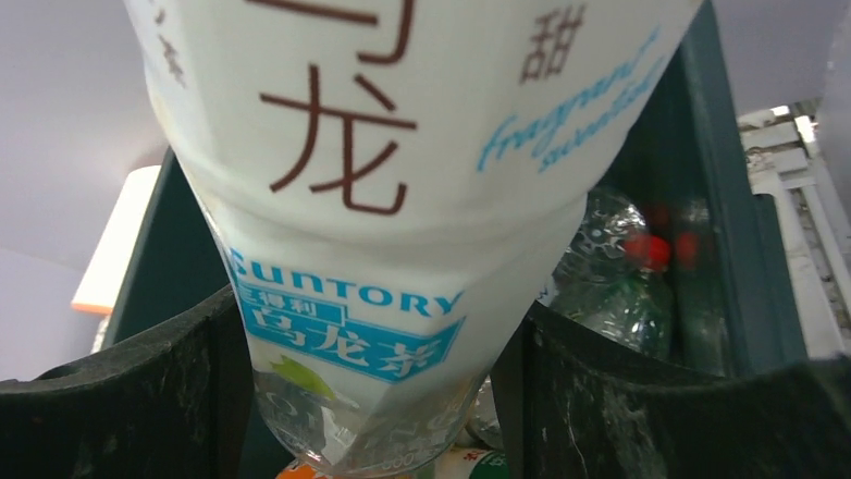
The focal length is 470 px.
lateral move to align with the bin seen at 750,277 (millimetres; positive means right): +103
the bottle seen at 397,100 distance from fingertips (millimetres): 105
